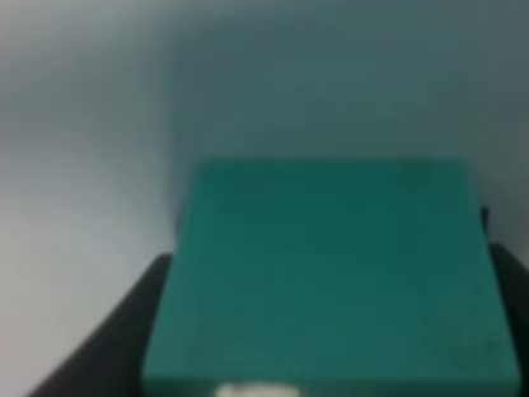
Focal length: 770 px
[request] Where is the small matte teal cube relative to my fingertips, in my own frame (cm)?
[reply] Right by 0.1 cm / up by 1.4 cm / back by 1.8 cm
